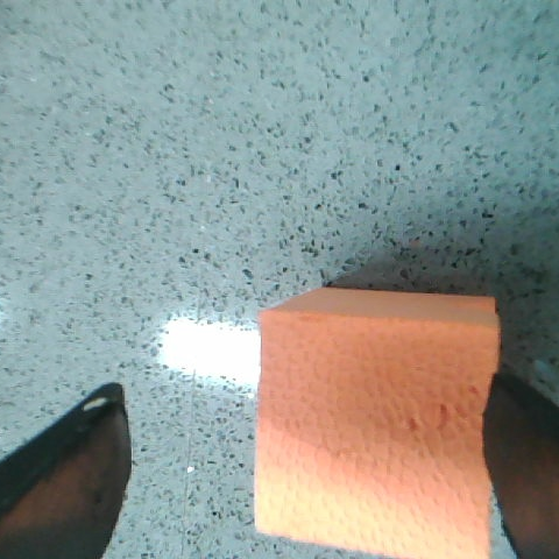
What left-right shift would put the TCP in line with the orange cube at pixel (379, 412)? (in mm) Answer in a sentence. I need to move sideways to line up with the orange cube at pixel (379, 412), and the move is 15mm to the right.
